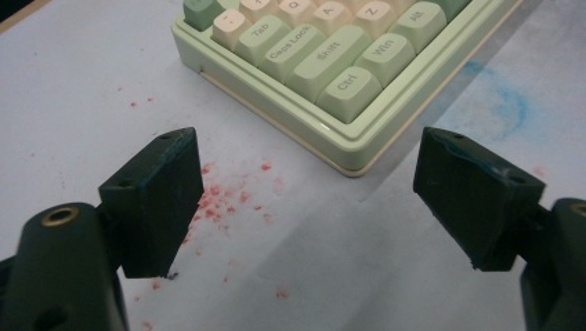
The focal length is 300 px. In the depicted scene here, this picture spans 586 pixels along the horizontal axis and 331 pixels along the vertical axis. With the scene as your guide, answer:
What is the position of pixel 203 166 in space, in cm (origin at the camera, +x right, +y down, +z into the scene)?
(-4.5, 0.0, 15.4)

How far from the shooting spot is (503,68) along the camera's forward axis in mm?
140

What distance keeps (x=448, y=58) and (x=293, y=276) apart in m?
0.113

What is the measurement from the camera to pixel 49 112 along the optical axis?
0.210m

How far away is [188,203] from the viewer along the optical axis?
0.092 m

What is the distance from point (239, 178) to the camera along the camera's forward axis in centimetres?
14.5

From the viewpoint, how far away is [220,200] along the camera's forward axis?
0.141m

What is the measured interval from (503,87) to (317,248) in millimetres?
112

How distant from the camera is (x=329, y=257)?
117 mm

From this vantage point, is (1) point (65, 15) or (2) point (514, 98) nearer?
(2) point (514, 98)

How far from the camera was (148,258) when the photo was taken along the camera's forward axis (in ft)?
0.241

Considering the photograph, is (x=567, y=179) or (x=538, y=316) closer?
(x=538, y=316)

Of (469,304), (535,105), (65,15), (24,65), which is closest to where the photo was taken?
(469,304)

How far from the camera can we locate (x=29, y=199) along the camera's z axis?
17.1 cm

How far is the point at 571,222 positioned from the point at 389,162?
0.234ft

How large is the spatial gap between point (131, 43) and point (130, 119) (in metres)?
0.083

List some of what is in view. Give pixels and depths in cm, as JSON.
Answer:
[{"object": "Ctrl key", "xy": [348, 90], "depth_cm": 11.8}]

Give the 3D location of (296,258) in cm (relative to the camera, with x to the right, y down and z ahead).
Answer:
(0.2, 3.7, 12.0)
